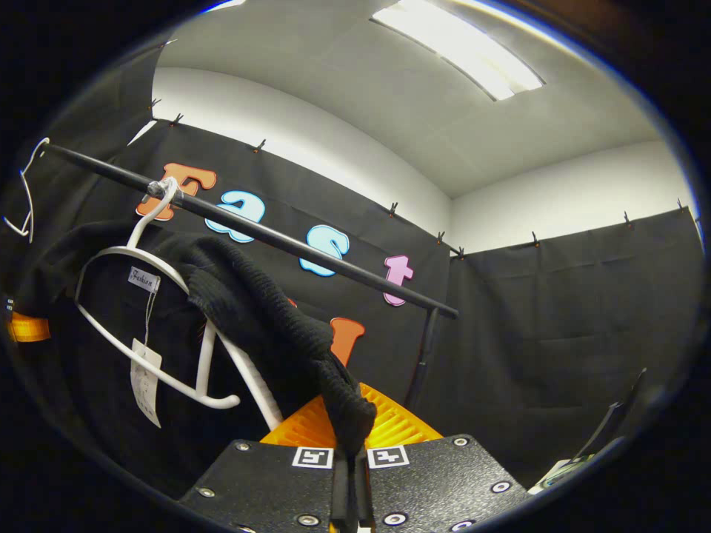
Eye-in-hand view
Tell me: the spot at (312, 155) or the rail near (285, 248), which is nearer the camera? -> the rail near (285, 248)
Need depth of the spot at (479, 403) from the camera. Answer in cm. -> 81 cm
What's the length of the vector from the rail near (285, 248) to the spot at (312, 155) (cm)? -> 212 cm
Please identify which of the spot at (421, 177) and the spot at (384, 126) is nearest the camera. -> the spot at (384, 126)
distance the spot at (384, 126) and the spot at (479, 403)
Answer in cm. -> 291 cm
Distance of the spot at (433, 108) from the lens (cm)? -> 181 cm
